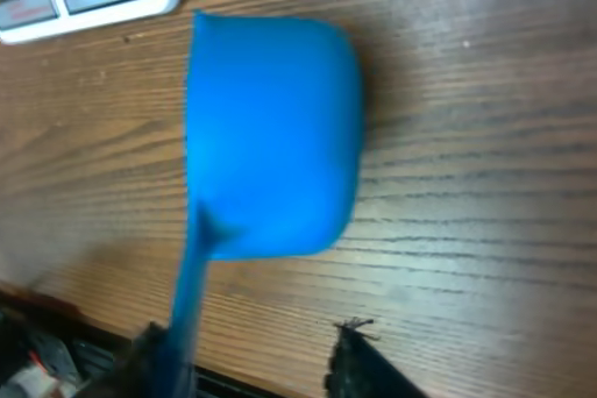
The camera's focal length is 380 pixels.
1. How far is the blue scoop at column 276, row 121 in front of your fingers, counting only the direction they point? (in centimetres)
about 2.8 cm
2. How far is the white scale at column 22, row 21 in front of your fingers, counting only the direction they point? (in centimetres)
about 17.8 cm
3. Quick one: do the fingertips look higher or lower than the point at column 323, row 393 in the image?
higher
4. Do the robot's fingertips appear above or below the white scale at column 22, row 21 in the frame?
below
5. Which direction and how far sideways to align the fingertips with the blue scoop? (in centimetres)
0.5 cm right
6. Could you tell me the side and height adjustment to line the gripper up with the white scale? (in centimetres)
14.3 cm left, 8.0 cm up
